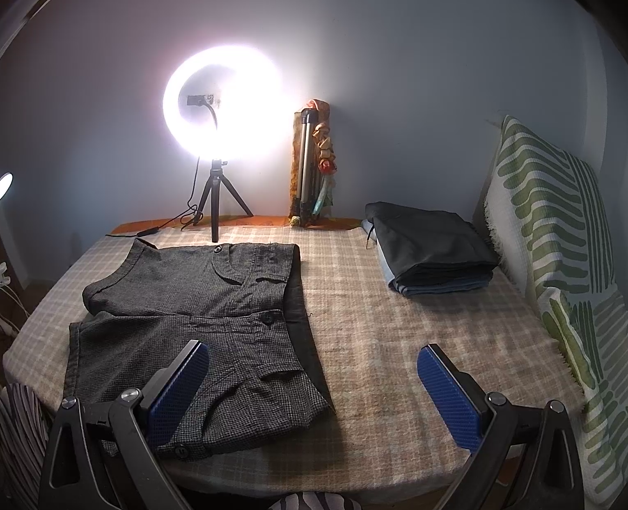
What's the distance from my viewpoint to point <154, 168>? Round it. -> about 0.61 metres
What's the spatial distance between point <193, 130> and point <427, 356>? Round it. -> about 0.61 metres
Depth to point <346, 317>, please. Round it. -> about 0.38 metres
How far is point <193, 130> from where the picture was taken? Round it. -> about 0.49 metres
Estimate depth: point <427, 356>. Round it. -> about 0.10 metres
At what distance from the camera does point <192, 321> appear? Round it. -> about 0.32 metres
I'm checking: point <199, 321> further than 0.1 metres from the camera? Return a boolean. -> true
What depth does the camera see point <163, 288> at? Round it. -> about 0.38 metres
